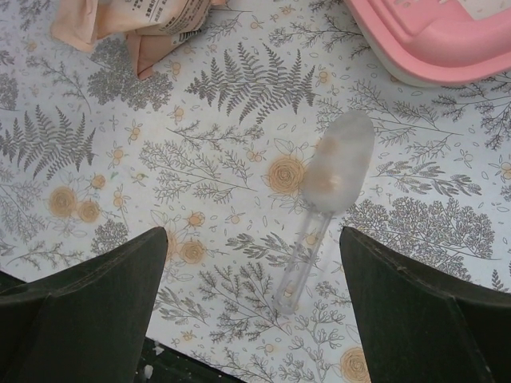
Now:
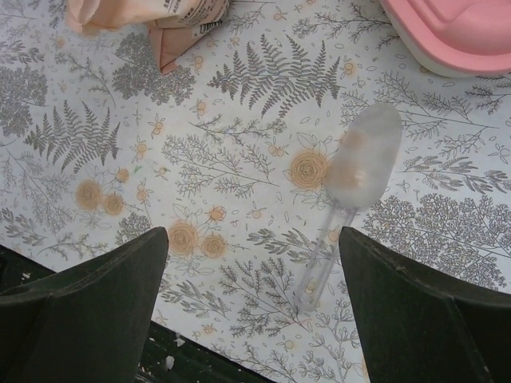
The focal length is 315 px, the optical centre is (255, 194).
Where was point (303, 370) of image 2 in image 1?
[283, 373]
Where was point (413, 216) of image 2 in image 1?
[386, 219]
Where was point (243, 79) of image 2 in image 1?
[221, 86]
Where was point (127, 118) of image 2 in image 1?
[103, 123]
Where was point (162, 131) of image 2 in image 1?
[139, 136]
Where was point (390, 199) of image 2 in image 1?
[365, 202]
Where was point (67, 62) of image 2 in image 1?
[39, 66]
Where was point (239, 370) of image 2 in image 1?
[220, 376]
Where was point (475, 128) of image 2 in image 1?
[441, 135]
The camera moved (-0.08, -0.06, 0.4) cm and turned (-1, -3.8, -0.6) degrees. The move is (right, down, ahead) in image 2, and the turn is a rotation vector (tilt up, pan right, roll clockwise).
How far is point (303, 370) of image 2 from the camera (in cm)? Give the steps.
Same point in image 1: (283, 373)
Lens distortion: small
With the camera's turn undone = (283, 373) rotated by (1, 3.8, 0.6) degrees = (302, 368)
Disparity in y = 368 - 370 = -2 px, too small to triangulate
Depth by eye ≈ 33.9 cm
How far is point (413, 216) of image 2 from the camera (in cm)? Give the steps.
Same point in image 1: (386, 219)
Lens distortion: small
With the camera's turn undone = (386, 219) rotated by (1, 3.8, 0.6) degrees = (411, 216)
Disparity in x = 411 - 413 = -2 px, too small to triangulate
Depth by eye ≈ 32.4 cm
